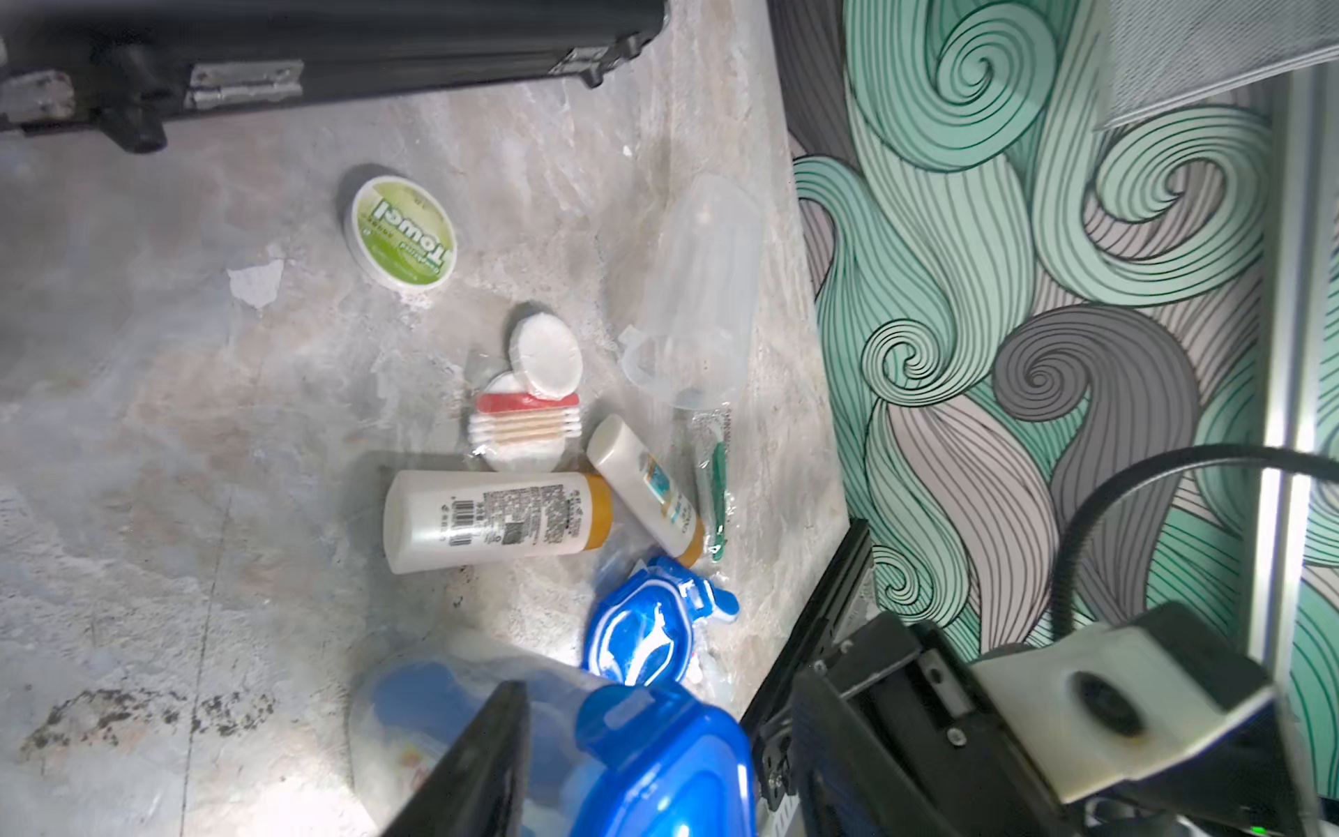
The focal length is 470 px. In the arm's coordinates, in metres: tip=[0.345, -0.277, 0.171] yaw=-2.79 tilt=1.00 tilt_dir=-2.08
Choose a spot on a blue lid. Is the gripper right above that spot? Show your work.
Blue lid: pixel (637, 639)
Where the gripper would land: (370, 585)
Error right in the image ≈ 0.163 m
Error up in the image ≈ -0.056 m
Image right, in the arm's axes = (cos(yaw), sin(yaw)) = (cos(-2.79), sin(-2.79)) = (-0.939, -0.344)
Image up, in the arm's axes = (-sin(yaw), cos(yaw)) = (0.344, -0.939)
Move = error right × image right + error up × image up = 0.163 × (-0.939, -0.344) + (-0.056) × (0.344, -0.939) = (-0.172, -0.003) m
New position = tip + move = (0.345, -0.277) + (-0.172, -0.003) = (0.173, -0.280) m
Distance to move = √((-0.172)² + (-0.003)²) = 0.172 m
Lined up (within 0.02 m)? 0.172 ≥ 0.02, so no
